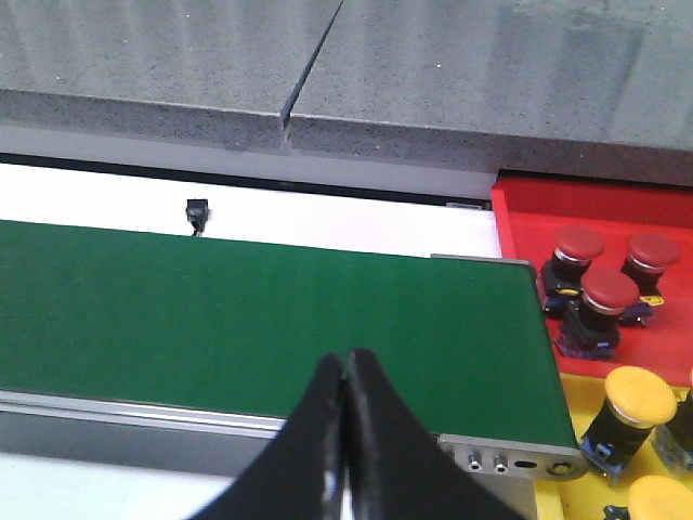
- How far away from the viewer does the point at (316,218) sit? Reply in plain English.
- Somewhere near 55.4 centimetres.
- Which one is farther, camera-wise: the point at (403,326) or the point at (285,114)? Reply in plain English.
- The more distant is the point at (285,114).
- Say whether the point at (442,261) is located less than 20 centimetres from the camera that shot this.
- no
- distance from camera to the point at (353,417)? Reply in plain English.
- Roughly 8.9 centimetres from the viewpoint.
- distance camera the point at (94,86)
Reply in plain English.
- Around 55.5 centimetres.
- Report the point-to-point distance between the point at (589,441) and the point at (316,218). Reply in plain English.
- Somewhere around 32.0 centimetres.
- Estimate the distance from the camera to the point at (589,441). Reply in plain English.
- I'd say 34.2 centimetres.
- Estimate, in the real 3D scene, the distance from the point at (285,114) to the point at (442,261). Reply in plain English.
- I get 23.7 centimetres.
